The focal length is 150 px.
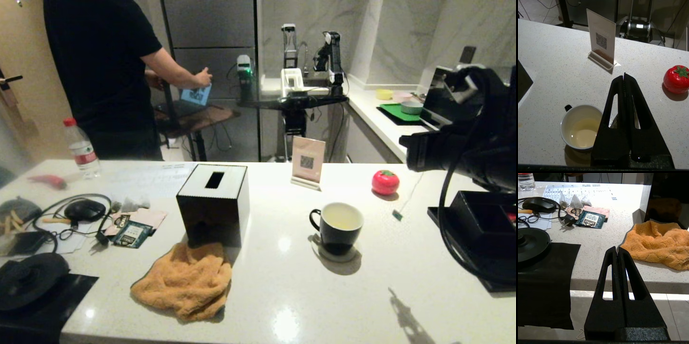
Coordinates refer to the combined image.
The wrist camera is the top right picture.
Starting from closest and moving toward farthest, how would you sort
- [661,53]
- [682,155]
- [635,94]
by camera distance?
[635,94] → [682,155] → [661,53]

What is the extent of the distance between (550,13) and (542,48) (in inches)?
74.78

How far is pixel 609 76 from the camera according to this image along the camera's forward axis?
48.6 cm

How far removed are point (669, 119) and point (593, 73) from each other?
26.2 centimetres

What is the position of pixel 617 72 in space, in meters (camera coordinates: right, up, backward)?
(0.047, 0.043, -0.495)

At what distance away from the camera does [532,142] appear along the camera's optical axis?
38.3 centimetres

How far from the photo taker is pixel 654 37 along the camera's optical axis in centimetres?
148.9

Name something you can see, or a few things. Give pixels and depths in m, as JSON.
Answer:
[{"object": "cup", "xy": [581, 126], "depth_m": 0.367}]

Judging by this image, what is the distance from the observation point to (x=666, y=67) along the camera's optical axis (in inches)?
19.48

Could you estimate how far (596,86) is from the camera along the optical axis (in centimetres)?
46.7

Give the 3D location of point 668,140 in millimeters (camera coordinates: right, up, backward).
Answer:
(161, -136, -369)

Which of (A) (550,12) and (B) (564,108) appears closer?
(B) (564,108)

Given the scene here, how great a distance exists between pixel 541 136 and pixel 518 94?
13.8cm

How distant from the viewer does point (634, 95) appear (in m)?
0.108

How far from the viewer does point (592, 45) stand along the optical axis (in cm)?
51.3

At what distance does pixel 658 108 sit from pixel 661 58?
198 millimetres

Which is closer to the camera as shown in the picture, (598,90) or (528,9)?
(598,90)

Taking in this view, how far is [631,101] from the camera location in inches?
3.85
